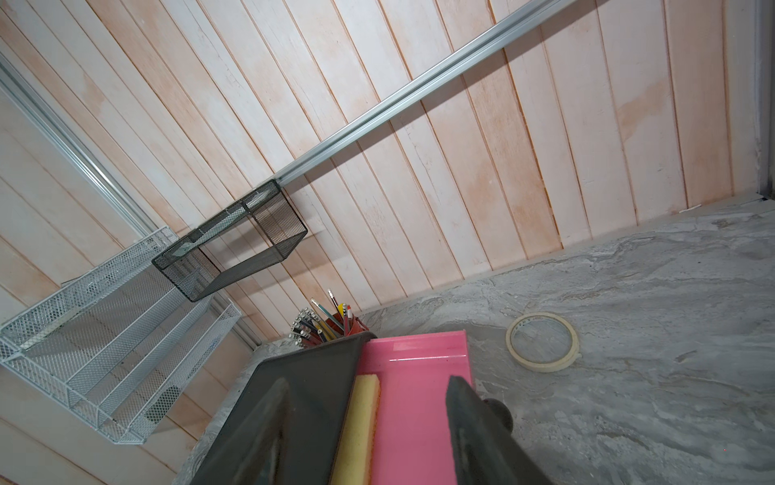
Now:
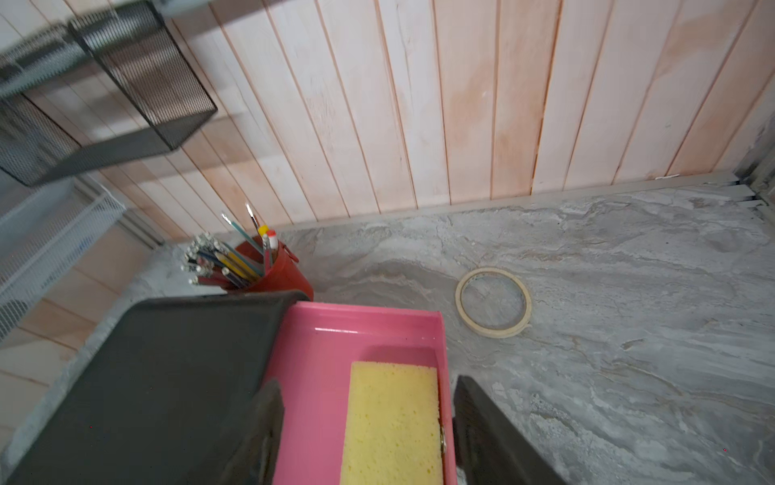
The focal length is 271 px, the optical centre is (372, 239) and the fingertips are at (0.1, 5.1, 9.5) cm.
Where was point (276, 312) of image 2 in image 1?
[357, 344]
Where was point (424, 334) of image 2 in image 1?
[456, 353]
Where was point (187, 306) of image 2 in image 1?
[297, 355]
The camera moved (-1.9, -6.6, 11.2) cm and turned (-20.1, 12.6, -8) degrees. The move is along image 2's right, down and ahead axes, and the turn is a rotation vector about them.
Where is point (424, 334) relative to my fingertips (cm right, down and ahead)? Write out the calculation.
In image 1: (456, 353)
Lens distortion: small
With the camera's turn undone = (456, 353) rotated by (20.1, -12.6, 8) degrees = (381, 255)
Shift in y = 255 - 334 = -79 px
Pixels from centre = 255 - 239 = 16 px
Depth = (focal length * move down - pixels from centre * move ahead) / shift = (271 * (-6.6) - 16 * 11.2) / (-79) = (-1788.6 - 179.2) / (-79) = -1967.8 / (-79) = 24.9 cm
Right of the camera ~ 4.9 cm
Down from the camera ~ 8.2 cm
From the fingertips = (right, down, depth) - fingertips = (4.9, 8.2, 24.9) - (0.1, 5.1, 9.5) = (4.8, 3.1, 15.4) cm
Between the fingers? no
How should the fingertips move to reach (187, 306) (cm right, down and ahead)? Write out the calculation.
In image 1: (297, 355)
Lens distortion: small, but non-square pixels can throw off triangulation
Depth by eye ~ 26.5 cm
Right of the camera ~ -18.0 cm
Down from the camera ~ 6.2 cm
From the fingertips = (right, down, depth) - fingertips = (-18.0, 6.2, 26.5) - (0.1, 5.1, 9.5) = (-18.1, 1.1, 17.0) cm
Between the fingers? no
